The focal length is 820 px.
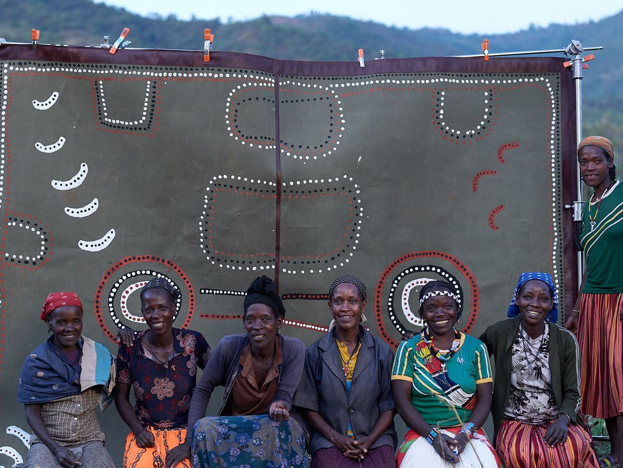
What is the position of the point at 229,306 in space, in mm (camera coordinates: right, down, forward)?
(-462, 407, 4559)

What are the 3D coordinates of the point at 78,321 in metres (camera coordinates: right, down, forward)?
(-1.14, 0.43, 3.92)

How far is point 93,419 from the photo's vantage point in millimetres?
3998

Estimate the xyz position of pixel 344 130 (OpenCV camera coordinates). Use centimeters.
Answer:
(19, -59, 470)

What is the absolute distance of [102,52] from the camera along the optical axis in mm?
4528

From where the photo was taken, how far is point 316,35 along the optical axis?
4087 cm

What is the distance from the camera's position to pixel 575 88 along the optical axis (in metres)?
4.72

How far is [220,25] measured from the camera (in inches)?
1739

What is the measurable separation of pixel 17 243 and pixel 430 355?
2.28 metres

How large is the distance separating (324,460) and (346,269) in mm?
1207

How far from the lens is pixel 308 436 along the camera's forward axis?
12.9 ft

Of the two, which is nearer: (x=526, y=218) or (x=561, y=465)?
(x=561, y=465)

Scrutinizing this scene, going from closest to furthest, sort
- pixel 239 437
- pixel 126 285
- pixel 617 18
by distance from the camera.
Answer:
1. pixel 239 437
2. pixel 126 285
3. pixel 617 18

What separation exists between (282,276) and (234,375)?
0.86 m

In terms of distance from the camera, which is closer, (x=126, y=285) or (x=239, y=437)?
(x=239, y=437)

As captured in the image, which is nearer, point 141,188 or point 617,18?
point 141,188

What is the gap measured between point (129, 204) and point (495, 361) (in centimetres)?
212

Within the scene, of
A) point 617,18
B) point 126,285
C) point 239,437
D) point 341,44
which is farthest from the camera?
point 617,18

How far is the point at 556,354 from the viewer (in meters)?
3.97

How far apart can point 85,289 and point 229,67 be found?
4.87 feet

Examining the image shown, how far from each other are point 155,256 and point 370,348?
1330 millimetres

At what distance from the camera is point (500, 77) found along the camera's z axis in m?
4.79

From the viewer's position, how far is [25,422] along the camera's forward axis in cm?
429
